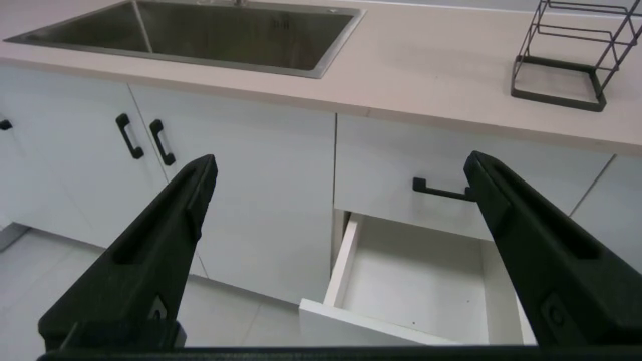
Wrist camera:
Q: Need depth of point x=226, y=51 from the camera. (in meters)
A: Somewhere near 0.952 meters.
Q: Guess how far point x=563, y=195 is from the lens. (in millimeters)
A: Its depth is about 493 millimeters.
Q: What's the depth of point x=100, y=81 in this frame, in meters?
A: Somewhere near 0.604 meters.
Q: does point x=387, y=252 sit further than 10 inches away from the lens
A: Yep
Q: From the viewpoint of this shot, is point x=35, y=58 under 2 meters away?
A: Yep
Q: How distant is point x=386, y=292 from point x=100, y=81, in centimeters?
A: They're about 69.1 centimeters apart.
